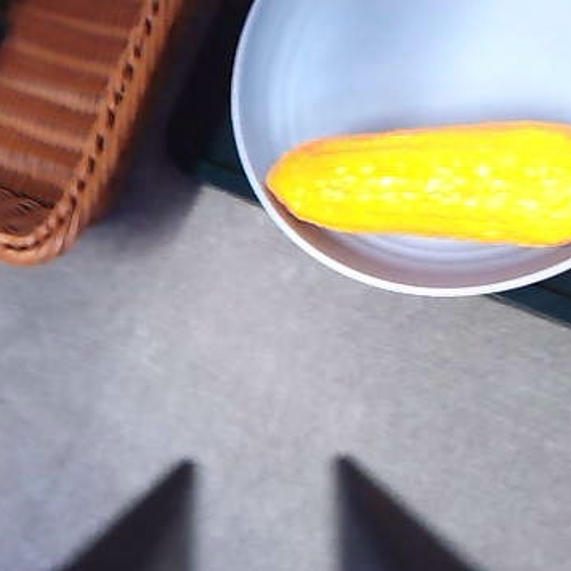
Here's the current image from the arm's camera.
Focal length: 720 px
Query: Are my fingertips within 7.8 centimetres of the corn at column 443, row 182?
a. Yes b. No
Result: b.
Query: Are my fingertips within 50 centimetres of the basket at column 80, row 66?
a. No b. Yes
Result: b.
